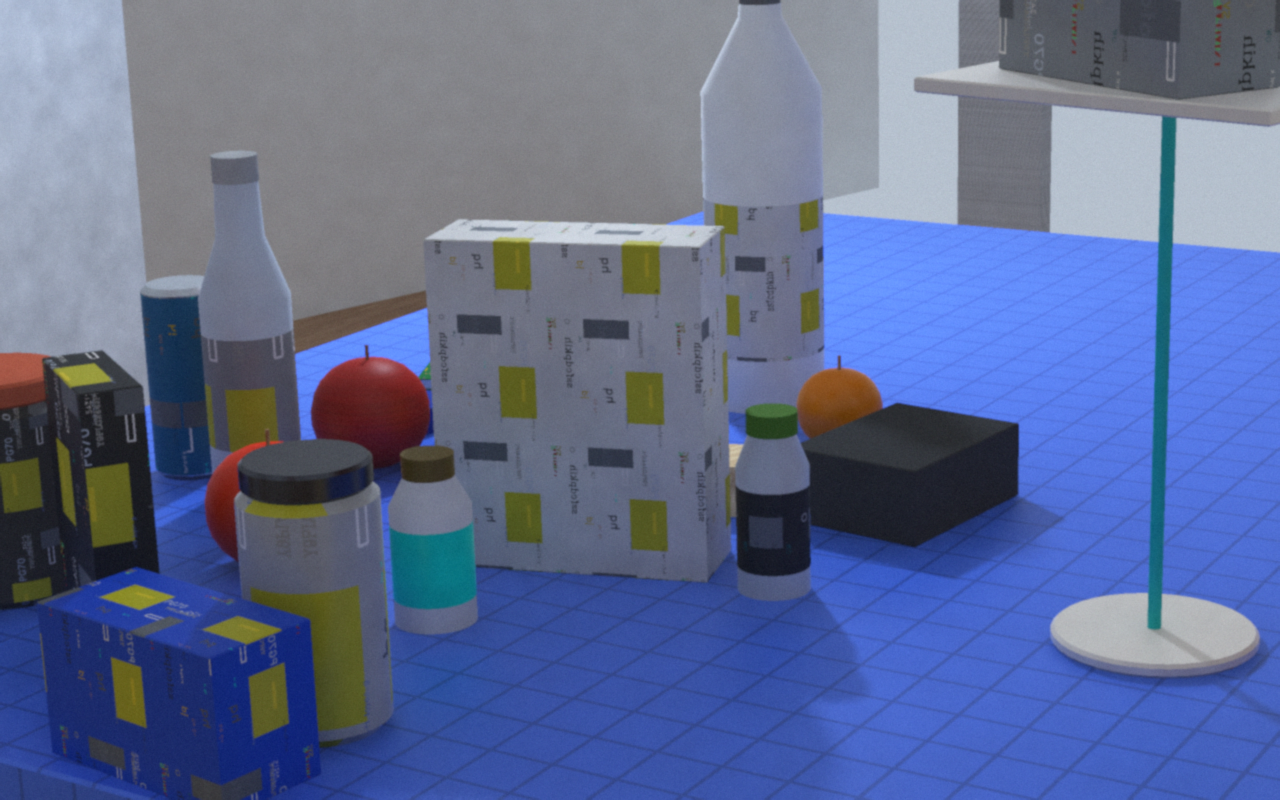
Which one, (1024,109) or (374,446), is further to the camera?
(1024,109)

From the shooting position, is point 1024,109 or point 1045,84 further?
point 1024,109

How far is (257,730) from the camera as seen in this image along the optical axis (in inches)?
44.02

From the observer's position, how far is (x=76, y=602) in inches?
45.86

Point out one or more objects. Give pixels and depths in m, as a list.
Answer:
- box (910, 472): 1.440 m

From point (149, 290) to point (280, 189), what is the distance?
4.030 metres

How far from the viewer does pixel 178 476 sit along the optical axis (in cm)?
162.7

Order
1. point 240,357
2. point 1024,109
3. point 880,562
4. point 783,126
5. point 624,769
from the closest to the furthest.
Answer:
point 624,769
point 880,562
point 240,357
point 783,126
point 1024,109

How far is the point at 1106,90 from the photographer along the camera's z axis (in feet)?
3.801

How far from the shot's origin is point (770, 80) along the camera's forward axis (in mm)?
1687

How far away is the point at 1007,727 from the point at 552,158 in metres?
5.052

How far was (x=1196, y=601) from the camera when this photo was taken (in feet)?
4.349

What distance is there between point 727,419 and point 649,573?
10.5 centimetres

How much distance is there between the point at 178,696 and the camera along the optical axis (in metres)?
1.111

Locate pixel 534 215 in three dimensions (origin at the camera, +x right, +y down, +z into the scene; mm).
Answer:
(-273, -477, 6150)

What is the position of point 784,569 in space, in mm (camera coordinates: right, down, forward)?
(83, 97, 1365)

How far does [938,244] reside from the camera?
2306 millimetres

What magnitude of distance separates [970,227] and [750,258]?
713 millimetres
